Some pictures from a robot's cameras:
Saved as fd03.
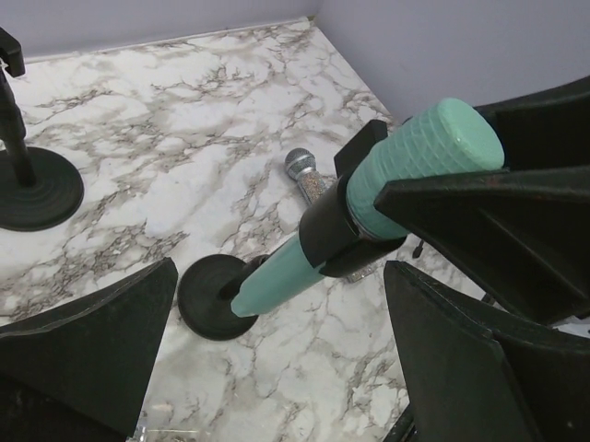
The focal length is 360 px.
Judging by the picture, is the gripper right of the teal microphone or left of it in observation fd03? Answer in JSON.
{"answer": "left"}

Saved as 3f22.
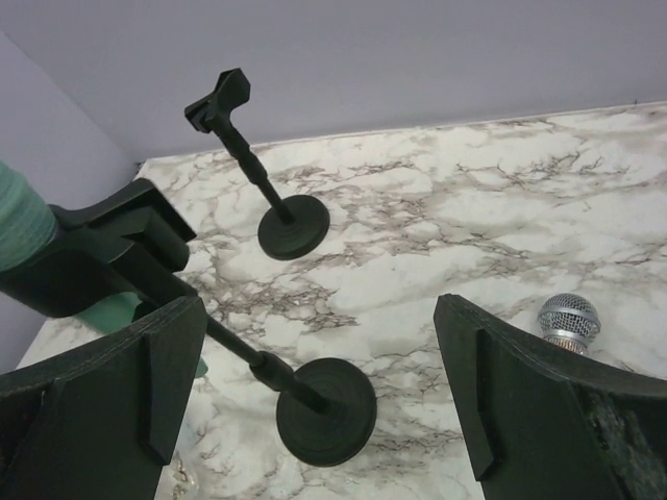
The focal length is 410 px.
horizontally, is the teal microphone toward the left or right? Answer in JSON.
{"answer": "left"}

